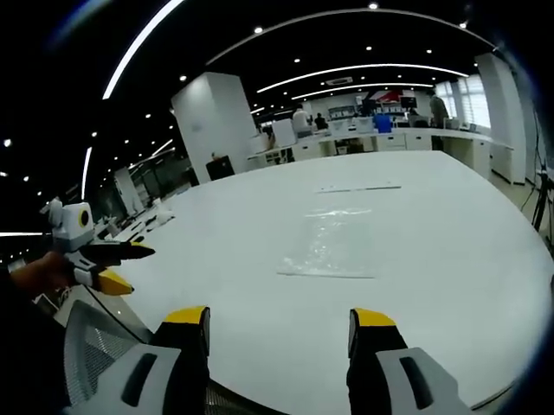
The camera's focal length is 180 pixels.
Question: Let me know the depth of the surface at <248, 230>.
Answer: About 50 cm from the camera.

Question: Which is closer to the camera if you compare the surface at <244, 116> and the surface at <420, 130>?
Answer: Closer: the surface at <420, 130>

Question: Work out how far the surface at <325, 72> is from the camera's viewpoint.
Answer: Close to 377 cm.

